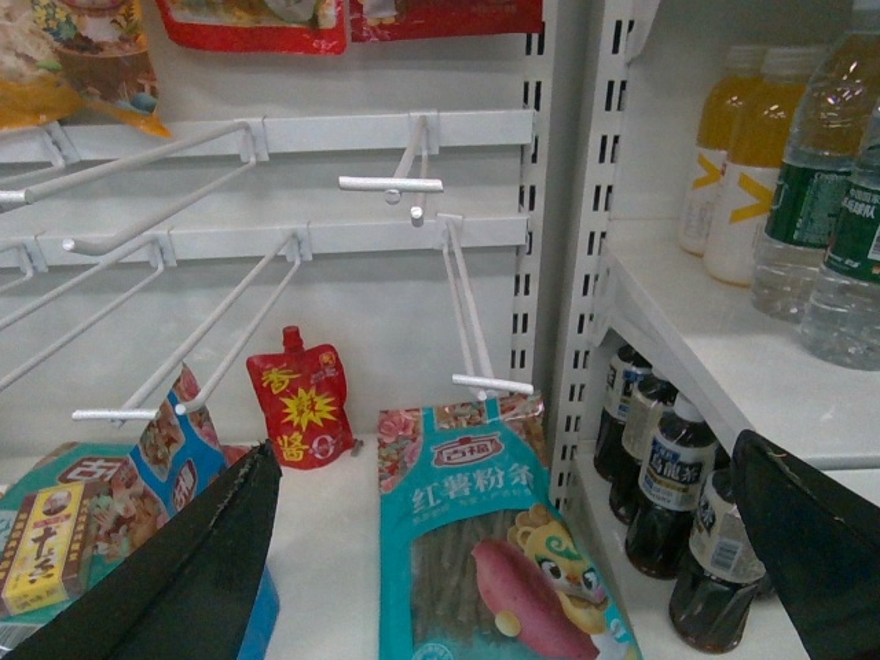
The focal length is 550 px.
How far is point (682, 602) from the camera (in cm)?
49.6
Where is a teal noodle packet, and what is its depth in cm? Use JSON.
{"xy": [487, 578], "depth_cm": 45.0}
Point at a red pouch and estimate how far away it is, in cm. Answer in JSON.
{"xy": [300, 388], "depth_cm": 59.7}
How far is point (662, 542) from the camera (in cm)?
53.9
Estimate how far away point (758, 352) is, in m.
0.383
